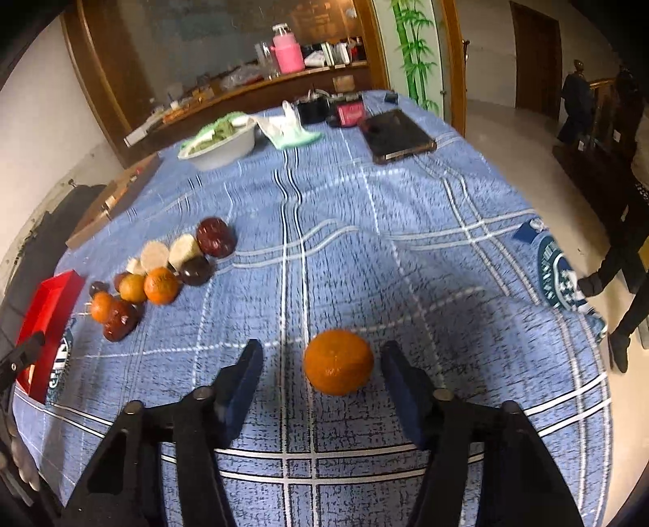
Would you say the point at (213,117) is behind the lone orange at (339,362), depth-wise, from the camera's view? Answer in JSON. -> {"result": true}
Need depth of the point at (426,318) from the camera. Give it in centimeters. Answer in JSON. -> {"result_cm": 12}
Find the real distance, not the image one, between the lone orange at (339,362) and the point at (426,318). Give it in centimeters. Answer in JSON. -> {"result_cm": 5}
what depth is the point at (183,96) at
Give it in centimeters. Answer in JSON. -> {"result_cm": 81}
